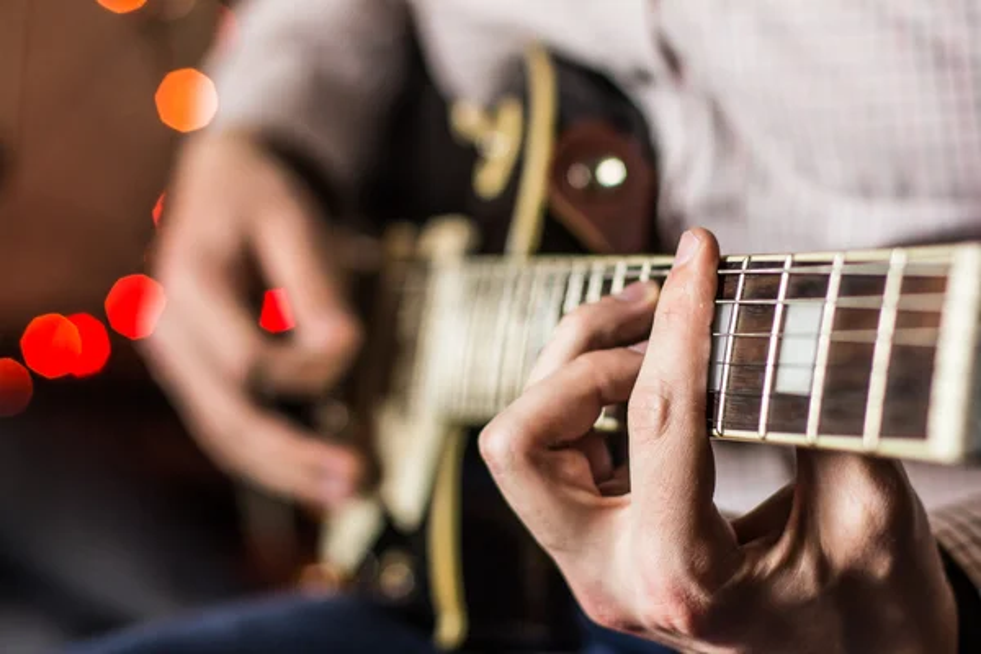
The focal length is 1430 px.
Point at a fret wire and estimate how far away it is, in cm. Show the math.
Location: (883, 352)
Edges: (869, 448), (898, 250)
Size in the image = √((898 − 869)² + (448 − 250)²) = 200 px
True size ≈ 4.3 cm
Depth = focal length × true size ÷ size in the image = 1430 × 4.3 ÷ 200 = 30.7 cm
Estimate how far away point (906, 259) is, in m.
0.307
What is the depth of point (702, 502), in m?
0.338
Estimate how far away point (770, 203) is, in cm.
41.1
